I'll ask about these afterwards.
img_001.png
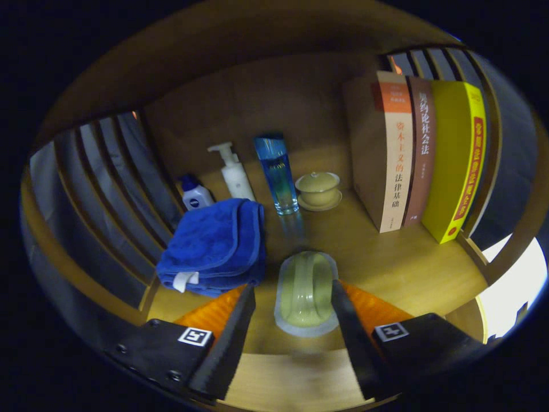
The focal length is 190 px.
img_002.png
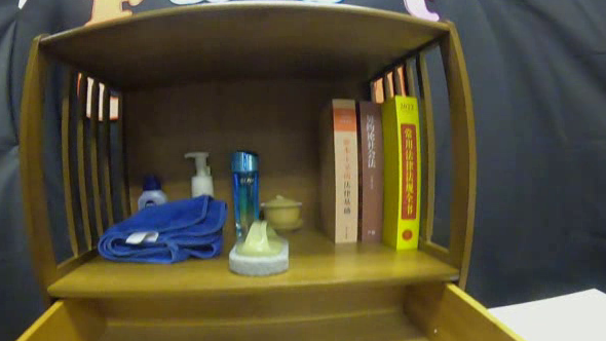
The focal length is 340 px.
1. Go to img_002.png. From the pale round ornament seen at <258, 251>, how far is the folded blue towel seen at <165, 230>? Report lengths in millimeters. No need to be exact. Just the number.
162
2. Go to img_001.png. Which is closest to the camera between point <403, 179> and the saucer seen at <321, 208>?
point <403, 179>
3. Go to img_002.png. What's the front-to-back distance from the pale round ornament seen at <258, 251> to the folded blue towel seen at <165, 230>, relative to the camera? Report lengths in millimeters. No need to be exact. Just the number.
65
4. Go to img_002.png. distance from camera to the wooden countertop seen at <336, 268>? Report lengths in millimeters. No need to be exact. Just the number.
412
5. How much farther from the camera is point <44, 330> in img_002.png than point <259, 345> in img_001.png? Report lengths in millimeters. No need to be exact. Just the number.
92
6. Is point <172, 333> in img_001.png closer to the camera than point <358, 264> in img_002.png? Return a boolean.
True
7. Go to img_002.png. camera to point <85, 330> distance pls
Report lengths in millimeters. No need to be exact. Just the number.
344
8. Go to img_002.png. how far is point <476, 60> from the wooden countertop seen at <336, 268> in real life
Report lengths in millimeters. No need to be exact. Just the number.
1086
